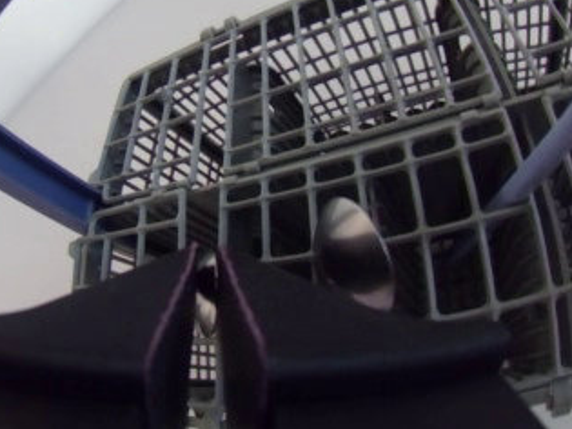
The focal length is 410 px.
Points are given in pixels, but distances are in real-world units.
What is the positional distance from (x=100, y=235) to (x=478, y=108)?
0.136 m

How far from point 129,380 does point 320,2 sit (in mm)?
149

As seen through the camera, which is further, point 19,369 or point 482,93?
point 482,93

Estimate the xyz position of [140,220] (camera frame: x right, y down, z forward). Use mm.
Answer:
(-51, 3, 140)

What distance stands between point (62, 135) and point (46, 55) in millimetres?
180

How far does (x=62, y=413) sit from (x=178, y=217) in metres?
0.105

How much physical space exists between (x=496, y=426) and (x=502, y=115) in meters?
0.090

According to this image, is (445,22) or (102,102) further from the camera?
(102,102)

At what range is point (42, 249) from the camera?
0.361 m

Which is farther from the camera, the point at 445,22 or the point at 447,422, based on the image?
the point at 445,22

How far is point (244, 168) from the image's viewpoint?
0.448ft

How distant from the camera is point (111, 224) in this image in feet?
0.491

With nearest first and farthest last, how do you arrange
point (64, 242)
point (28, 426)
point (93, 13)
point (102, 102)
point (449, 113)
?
point (28, 426) < point (449, 113) < point (64, 242) < point (102, 102) < point (93, 13)

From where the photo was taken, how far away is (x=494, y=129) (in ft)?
0.355

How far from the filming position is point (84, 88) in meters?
0.436

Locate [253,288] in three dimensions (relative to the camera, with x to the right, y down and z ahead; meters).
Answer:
(-0.006, 0.013, 0.073)

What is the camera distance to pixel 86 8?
0.471 meters

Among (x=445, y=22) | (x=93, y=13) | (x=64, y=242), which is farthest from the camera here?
(x=93, y=13)

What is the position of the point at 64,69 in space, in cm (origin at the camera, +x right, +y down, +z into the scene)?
(-30.5, -19.7, 48.5)

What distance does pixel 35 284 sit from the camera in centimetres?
34.8

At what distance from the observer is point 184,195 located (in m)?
0.137

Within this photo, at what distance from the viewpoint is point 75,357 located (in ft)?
0.120

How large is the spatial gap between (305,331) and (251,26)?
139 mm
